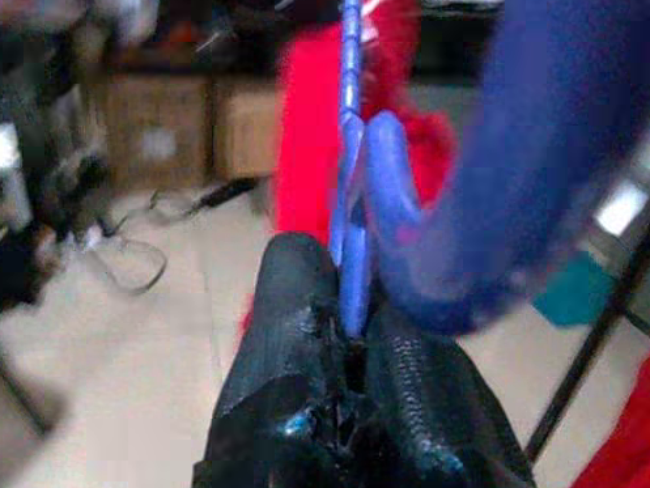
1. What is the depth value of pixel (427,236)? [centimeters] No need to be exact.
It's about 7 centimeters away.
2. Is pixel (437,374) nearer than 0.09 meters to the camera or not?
Yes
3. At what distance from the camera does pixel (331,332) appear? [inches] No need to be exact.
About 3 inches.
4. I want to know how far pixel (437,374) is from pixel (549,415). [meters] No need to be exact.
Roughly 0.77 meters in a straight line.
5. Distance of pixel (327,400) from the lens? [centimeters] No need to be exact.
It's about 6 centimeters away.
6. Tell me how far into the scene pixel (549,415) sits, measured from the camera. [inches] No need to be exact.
Estimated at 29 inches.
